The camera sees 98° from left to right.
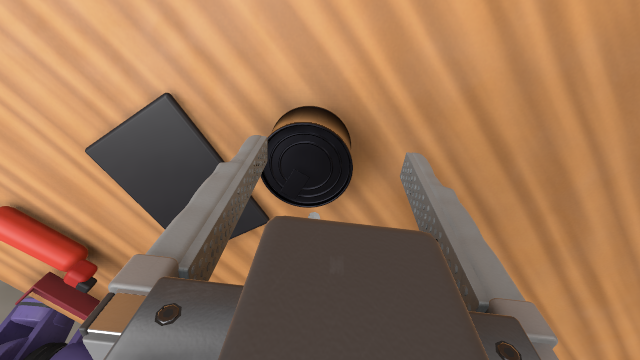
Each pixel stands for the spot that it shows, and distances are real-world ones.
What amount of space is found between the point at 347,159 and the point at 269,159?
5.9 centimetres

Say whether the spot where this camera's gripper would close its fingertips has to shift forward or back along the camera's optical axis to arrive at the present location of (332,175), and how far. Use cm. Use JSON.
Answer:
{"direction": "forward", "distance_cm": 4.9}

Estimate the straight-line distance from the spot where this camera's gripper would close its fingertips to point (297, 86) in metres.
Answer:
0.088

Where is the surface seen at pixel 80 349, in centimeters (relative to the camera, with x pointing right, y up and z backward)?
(-52.9, -37.5, -62.1)

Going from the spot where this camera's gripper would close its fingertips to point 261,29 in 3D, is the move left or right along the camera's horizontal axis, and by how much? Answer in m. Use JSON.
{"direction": "left", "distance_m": 0.052}

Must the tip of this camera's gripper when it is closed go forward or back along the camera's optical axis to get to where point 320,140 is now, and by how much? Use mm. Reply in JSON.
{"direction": "forward", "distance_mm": 35}

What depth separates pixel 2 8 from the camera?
21.1 centimetres

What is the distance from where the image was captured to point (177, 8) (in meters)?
0.203

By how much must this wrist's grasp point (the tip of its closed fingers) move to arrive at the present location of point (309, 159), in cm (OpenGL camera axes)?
(-1.7, 0.2, -4.3)

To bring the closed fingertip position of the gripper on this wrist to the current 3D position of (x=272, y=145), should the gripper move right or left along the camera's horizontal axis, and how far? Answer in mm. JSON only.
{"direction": "left", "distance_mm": 44}

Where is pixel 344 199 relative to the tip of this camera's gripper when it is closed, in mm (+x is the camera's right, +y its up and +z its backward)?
(15, -33, -108)

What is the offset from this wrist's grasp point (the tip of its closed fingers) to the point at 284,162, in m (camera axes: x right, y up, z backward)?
(-0.036, -0.001, -0.046)

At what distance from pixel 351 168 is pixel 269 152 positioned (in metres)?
0.062

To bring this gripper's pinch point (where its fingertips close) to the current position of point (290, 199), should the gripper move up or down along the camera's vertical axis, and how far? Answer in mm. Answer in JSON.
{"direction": "down", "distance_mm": 30}

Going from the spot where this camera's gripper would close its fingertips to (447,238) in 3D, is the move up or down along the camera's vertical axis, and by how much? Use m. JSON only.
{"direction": "down", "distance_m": 0.035}

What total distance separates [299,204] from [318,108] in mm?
80

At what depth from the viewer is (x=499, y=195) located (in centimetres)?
26.2

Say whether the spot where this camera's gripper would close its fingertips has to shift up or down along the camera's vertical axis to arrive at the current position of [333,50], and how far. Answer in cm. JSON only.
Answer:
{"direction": "up", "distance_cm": 8.3}

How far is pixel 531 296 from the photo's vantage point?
326 millimetres

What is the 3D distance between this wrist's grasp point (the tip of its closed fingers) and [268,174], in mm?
72
